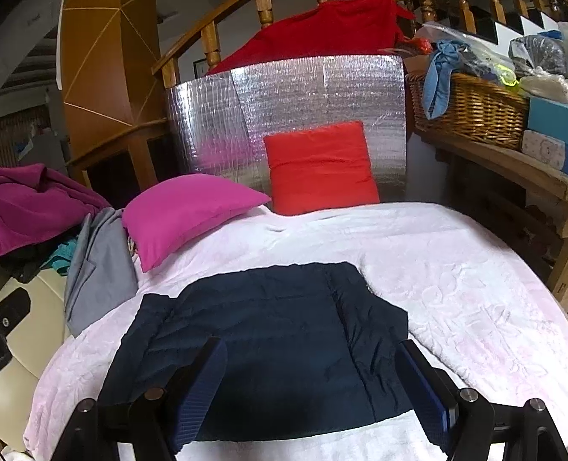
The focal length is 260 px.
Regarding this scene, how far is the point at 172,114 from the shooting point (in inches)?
41.87

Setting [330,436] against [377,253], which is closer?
[330,436]

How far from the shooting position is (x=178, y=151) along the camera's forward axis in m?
1.15

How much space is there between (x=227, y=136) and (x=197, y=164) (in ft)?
0.64

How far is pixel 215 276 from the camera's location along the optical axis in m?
0.52

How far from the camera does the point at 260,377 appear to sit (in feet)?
1.03

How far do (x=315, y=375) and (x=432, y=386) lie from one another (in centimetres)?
27.7

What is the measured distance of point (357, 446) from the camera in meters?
0.24

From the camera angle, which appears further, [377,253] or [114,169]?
[114,169]

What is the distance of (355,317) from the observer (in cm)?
38.2

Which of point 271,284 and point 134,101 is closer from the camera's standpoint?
point 271,284

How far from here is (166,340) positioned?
399mm

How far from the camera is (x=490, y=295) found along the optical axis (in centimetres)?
41.9

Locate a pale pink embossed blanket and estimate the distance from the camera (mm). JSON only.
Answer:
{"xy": [475, 293], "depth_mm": 436}

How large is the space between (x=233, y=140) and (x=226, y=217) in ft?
1.77

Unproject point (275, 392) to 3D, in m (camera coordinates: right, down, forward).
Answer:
(-0.015, 0.209, 0.293)

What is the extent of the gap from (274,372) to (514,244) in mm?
991

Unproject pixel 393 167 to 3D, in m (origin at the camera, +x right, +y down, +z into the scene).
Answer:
(0.506, -0.309, 1.138)
